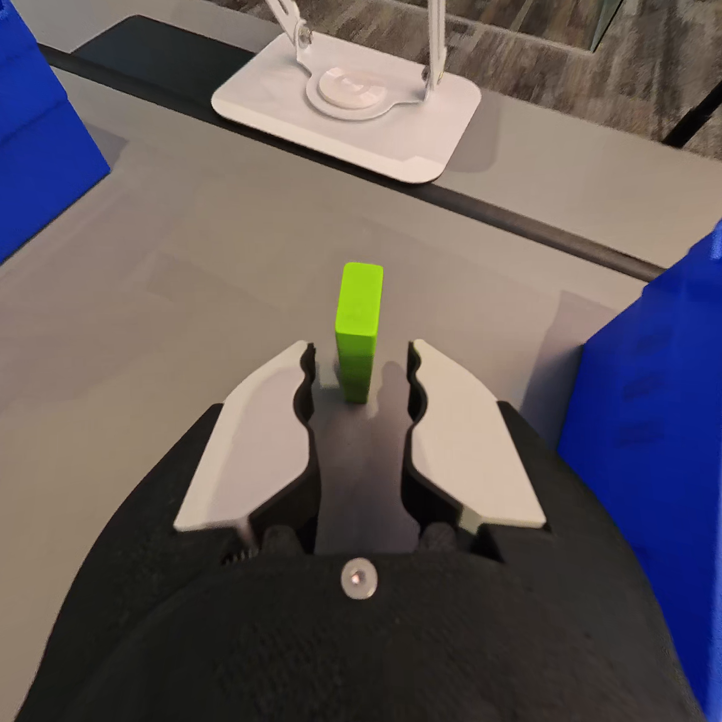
The direct distance between the lime block at (358, 332) and the grey table at (154, 304) works out to 0.173 m.
The direct distance between the point at (405, 172) and the point at (500, 97) works out to 0.160 m.
The 3D distance between the point at (46, 608) and the point at (10, 517) comes to 0.049 m.
Given the grey table at (154, 304) and the lime block at (358, 332), the farther one from the lens is the grey table.
In this image, the depth of the point at (591, 419) is roughly 0.158 m.
